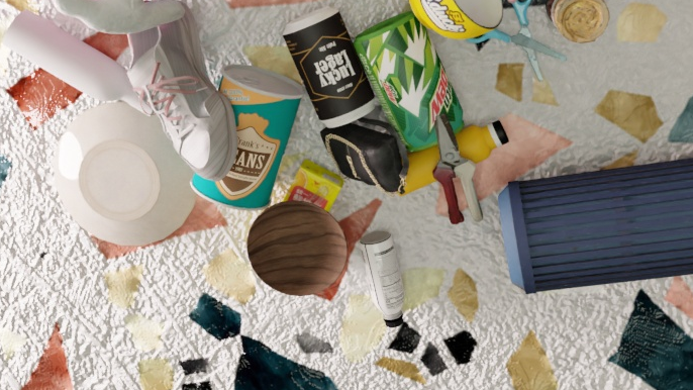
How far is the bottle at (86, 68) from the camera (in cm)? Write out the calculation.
Opposite edges: (8, 27), (150, 110)
Physical span ≈ 19.8 cm
Span in the image = √((150 − 8)² + (110 − 27)²) = 164 px
Focal length ≈ 930 px
Distance from the camera = focal length × physical span ÷ span in the image = 930 × 19.8 ÷ 164 = 112.3 cm
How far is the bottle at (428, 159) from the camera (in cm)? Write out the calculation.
Opposite edges: (402, 186), (508, 139)
Physical span ≈ 13.6 cm
Span in the image = √((508 − 402)² + (186 − 139)²) = 116 px
Distance from the camera = focal length × physical span ÷ span in the image = 930 × 13.6 ÷ 116 = 109.0 cm
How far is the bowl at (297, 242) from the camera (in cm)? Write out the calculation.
Opposite edges: (246, 249), (348, 249)
Physical span ≈ 11.9 cm
Span in the image = 348 − 246 = 102 px
Distance from the camera = focal length × physical span ÷ span in the image = 930 × 11.9 ÷ 102 = 108.5 cm
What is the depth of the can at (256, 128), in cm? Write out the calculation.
Opposite edges: (268, 70), (229, 206)
Physical span ≈ 16.5 cm
Span in the image = √((268 − 229)² + (206 − 70)²) = 141 px
Distance from the camera = focal length × physical span ÷ span in the image = 930 × 16.5 ÷ 141 = 108.8 cm
